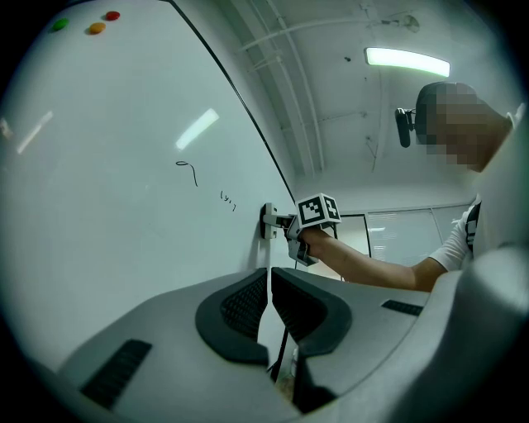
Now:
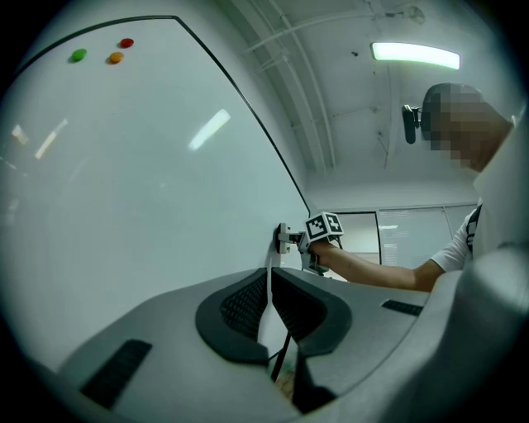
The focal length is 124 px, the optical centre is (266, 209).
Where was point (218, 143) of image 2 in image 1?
[200, 129]
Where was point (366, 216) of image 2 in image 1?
[355, 219]
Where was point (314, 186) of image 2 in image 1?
[303, 189]
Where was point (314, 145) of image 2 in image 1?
[303, 149]
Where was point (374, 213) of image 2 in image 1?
[363, 216]
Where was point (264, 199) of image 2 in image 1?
[254, 200]
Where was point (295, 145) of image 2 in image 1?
[284, 148]
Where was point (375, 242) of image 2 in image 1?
[365, 244]
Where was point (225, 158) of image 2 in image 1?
[207, 147]
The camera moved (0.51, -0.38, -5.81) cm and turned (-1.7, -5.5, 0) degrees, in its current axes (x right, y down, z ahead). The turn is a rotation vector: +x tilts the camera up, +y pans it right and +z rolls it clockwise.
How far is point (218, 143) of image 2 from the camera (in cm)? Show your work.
Same point in image 1: (200, 129)
Lens distortion: too large to triangulate
Depth ≈ 26.6 cm
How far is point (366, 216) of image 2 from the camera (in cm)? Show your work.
Same point in image 1: (355, 219)
Lens distortion: too large to triangulate
Depth ≈ 176.6 cm
